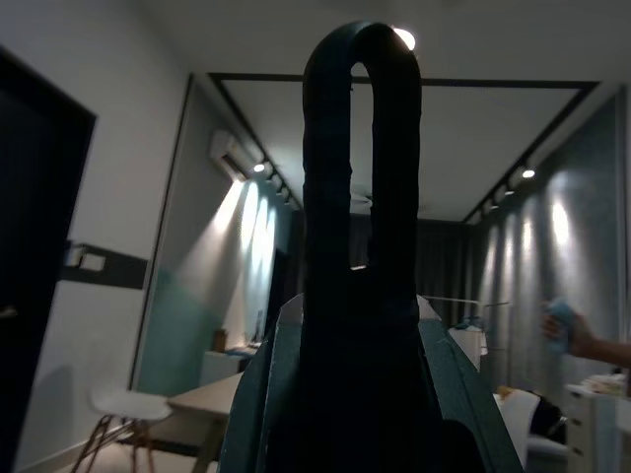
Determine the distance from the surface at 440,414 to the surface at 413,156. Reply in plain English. Around 0.045m, point to point.
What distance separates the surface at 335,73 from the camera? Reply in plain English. Roughly 0.068m.
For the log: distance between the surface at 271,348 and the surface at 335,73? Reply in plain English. The distance is about 0.052m.
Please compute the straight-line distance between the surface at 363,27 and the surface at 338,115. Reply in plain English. Just about 0.017m.
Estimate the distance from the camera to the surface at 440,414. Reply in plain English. Maybe 0.066m.
